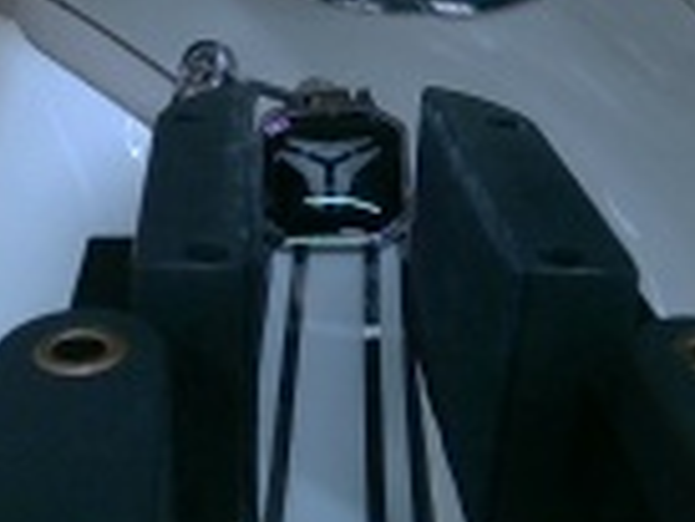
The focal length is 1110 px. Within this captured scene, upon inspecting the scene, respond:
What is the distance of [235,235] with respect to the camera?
0.261 feet

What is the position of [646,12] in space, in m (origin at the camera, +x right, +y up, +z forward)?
(0.033, 0.028, 0.125)

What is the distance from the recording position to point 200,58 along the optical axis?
12.0 cm

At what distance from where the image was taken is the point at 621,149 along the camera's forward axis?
0.13 metres

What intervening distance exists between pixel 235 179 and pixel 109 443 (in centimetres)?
2.9

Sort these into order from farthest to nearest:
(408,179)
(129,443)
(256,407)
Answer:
(408,179) → (256,407) → (129,443)

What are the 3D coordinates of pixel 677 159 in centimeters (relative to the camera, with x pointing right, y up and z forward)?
(3.9, 1.3, 13.6)

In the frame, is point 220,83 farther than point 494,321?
Yes

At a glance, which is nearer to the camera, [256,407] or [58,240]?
[256,407]

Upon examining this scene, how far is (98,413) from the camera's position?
6.6 centimetres

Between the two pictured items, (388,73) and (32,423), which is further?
(388,73)

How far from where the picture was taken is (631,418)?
0.07 metres

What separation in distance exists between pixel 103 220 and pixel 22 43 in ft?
0.07

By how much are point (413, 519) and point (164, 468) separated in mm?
28

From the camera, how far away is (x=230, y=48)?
121mm

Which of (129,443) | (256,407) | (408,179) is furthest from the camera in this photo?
(408,179)

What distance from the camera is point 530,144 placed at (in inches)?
3.74

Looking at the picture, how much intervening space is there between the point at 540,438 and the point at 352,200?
3.6 centimetres

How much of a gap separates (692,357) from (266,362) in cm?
3.4

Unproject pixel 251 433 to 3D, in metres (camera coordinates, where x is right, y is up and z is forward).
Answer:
(-0.007, -0.012, 0.082)

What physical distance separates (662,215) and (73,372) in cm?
8.1

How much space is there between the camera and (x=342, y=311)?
0.324 feet

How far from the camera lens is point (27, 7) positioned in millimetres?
120
